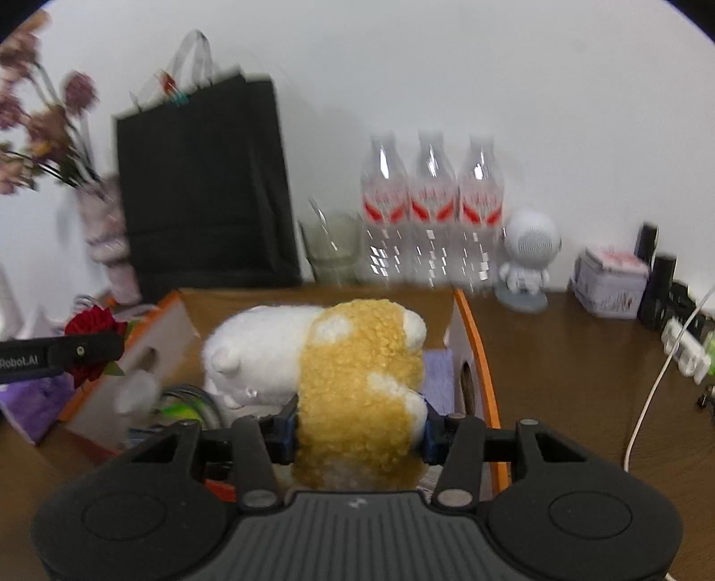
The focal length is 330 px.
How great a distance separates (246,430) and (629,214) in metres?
0.577

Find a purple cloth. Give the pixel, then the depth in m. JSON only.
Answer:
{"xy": [440, 371], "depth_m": 0.271}

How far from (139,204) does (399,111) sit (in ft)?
1.291

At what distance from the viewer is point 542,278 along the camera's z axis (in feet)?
1.370

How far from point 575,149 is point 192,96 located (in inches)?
20.68

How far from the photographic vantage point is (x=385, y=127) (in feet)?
1.301

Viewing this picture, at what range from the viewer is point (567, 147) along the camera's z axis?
0.352 metres

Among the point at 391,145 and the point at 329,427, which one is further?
the point at 391,145

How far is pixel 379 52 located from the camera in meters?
0.335

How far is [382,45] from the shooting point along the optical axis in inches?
12.92

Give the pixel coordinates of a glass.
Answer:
(333, 248)

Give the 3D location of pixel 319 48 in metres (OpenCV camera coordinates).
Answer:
(-0.054, -0.377, 0.341)

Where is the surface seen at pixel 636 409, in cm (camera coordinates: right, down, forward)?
(28.8, 9.1, 24.6)

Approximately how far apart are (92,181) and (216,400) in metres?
0.463

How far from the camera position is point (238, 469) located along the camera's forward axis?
0.214 feet

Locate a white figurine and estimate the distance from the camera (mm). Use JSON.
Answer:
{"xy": [529, 259], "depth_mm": 393}

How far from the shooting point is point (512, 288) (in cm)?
43.4

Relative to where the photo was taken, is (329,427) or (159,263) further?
(159,263)

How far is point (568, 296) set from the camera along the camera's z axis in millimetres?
448

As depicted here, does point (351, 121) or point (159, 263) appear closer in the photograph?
point (351, 121)
